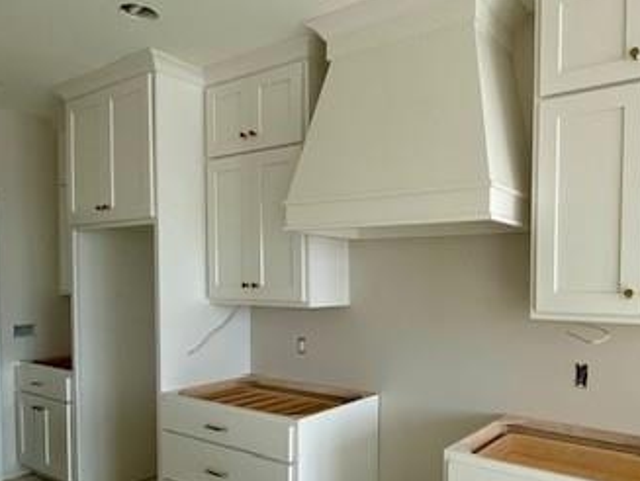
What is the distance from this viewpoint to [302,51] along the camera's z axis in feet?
8.98

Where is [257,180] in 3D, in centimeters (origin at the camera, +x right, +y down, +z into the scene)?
(-29, -29, 292)

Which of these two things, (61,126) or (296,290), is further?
(61,126)

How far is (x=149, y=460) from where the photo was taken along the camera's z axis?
3815mm

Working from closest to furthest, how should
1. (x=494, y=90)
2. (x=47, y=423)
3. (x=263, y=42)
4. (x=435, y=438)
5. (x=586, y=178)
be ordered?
(x=586, y=178) < (x=494, y=90) < (x=435, y=438) < (x=263, y=42) < (x=47, y=423)

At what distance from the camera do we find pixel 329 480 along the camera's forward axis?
2.38 m

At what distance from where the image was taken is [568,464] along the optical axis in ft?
5.71

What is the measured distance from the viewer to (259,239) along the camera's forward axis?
2902 mm

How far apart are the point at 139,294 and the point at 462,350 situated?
243 centimetres

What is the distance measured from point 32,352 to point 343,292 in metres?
2.64

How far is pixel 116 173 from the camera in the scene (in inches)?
130

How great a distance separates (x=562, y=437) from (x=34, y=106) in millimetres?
4039

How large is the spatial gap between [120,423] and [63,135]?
6.25 ft

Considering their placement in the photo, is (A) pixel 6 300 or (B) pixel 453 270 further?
(A) pixel 6 300

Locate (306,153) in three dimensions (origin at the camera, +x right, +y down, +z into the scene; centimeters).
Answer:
(-3, -38, 247)

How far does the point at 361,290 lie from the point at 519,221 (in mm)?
1025

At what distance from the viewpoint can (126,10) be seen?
2661 millimetres

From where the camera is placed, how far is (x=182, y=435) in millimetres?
2788

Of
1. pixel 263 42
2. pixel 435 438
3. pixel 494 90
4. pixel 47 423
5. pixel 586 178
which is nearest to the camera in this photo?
pixel 586 178

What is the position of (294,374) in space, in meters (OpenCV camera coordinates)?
(-0.12, 0.80, 3.08)

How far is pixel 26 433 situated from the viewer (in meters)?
3.95

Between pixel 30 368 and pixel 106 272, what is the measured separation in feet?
2.96

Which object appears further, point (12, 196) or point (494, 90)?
point (12, 196)
